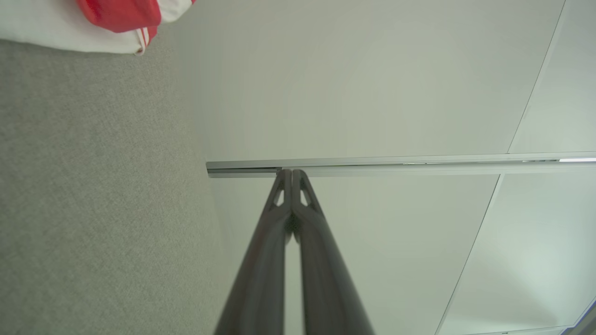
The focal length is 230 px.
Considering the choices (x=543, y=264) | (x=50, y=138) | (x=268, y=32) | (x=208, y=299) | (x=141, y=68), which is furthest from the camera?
(x=543, y=264)

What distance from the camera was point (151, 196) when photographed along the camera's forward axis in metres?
0.24

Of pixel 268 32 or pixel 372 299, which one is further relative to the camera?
pixel 372 299

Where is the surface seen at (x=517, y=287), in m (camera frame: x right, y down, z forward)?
(0.995, 0.588, 0.995)

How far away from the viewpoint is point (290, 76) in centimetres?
63.5

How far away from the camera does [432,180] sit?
78.4 centimetres

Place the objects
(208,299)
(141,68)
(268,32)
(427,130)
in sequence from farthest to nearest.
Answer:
(427,130)
(268,32)
(208,299)
(141,68)

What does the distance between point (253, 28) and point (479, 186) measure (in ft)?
2.94

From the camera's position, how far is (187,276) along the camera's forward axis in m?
0.32

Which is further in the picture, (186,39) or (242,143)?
(242,143)

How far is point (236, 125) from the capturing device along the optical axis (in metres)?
0.69

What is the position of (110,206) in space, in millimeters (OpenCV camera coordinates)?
(-160, 40, 189)

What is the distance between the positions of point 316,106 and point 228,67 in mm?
265

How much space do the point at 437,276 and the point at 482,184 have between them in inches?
18.48

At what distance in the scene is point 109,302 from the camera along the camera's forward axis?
182 mm

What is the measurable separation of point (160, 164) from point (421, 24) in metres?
0.67

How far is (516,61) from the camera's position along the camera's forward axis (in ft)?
2.01

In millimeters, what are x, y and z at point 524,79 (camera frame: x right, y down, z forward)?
(650, -231, 636)

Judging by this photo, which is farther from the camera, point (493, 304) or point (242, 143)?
point (493, 304)

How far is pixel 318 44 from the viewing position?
603 mm

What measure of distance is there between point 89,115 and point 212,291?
362 millimetres

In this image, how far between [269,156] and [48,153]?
603 millimetres

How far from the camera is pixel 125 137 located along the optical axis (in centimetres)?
21.0
